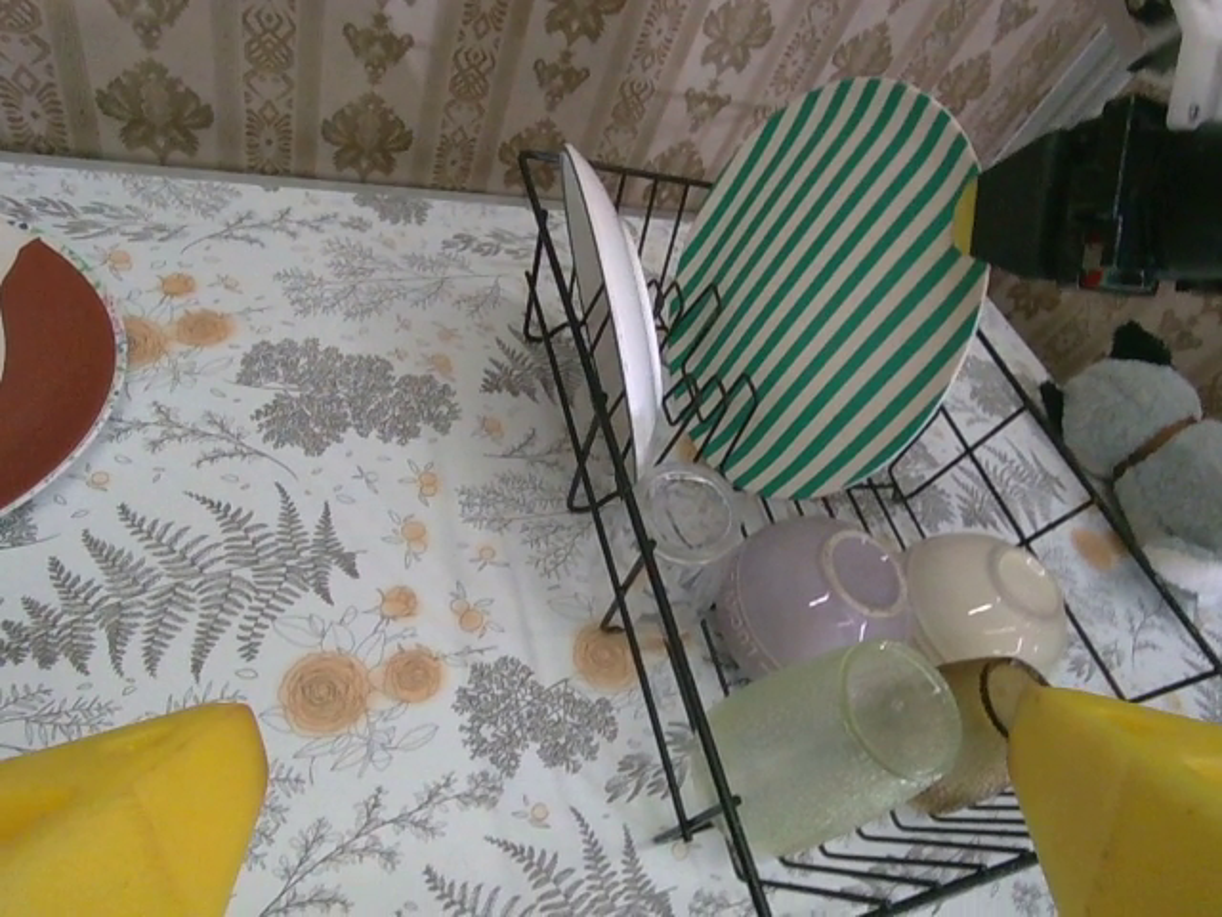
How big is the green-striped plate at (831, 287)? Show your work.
Actual size: about 23.5 cm
Opposite edges: (742, 487), (916, 90)
Size in the image = sqrt((916 - 742)^2 + (487 - 90)^2) = 433 px
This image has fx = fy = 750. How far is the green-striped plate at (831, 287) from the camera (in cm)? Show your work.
Distance = focal length * actual size / size in the image = 750 * 23.5 / 433 = 40.7 cm
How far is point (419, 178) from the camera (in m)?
0.62
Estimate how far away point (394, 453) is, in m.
0.44
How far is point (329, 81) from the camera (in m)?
0.53
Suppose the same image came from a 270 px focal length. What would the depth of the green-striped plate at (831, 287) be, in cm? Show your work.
Distance = focal length * actual size / size in the image = 270 * 23.5 / 433 = 14.7 cm
